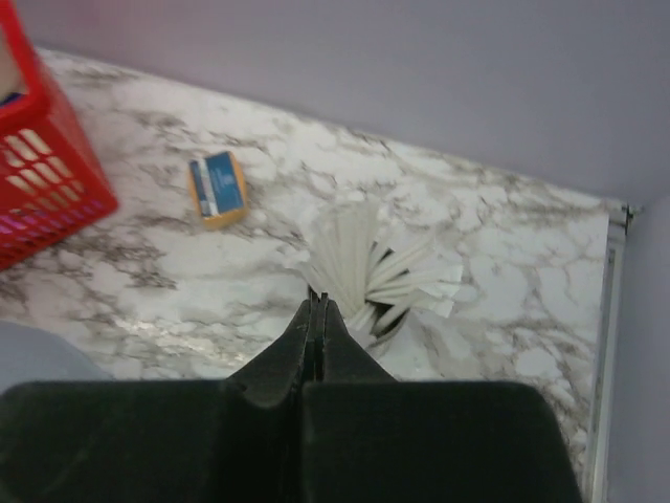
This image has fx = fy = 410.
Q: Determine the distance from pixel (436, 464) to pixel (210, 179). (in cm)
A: 60.4 cm
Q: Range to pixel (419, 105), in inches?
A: 22.8 in
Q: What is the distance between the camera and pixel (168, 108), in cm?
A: 68.3 cm
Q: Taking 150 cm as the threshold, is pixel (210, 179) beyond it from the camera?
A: No
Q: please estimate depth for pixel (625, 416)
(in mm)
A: 508 mm
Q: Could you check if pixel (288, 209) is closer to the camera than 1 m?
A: Yes
